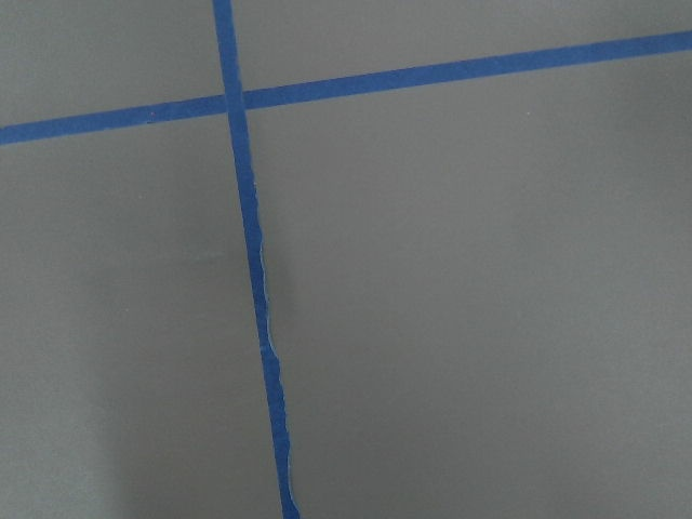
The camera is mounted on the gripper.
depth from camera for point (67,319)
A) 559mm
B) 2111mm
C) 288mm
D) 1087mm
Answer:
C)
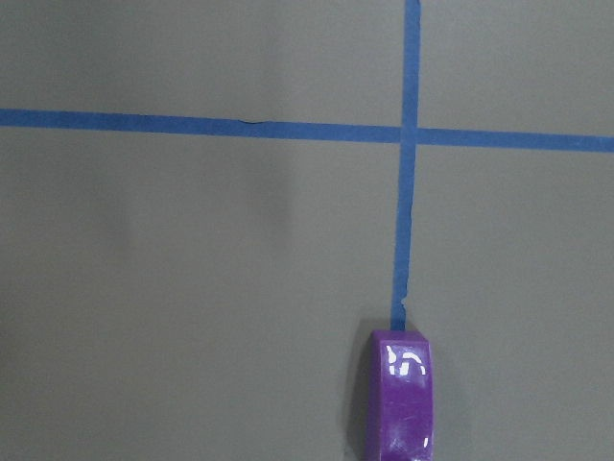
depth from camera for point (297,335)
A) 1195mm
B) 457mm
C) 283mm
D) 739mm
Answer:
C)
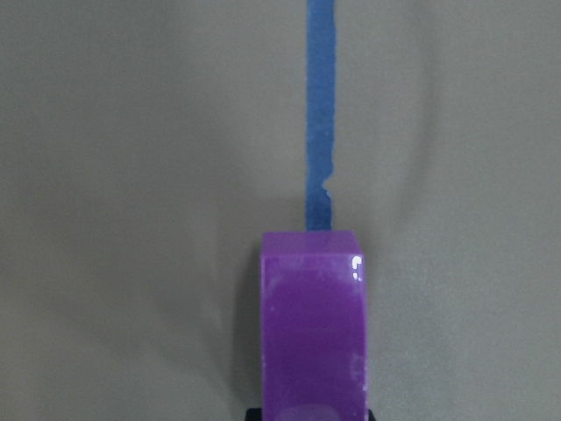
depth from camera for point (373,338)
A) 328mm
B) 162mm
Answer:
B)
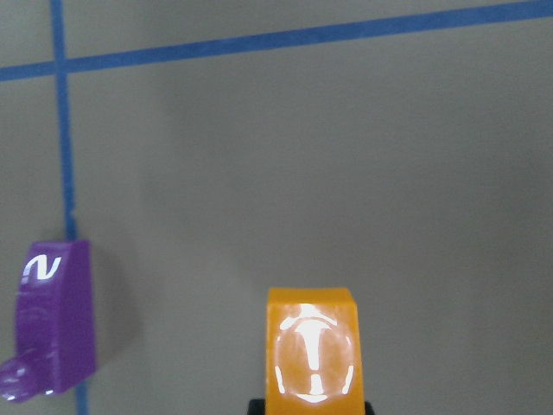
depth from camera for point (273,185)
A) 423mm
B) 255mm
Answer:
B)
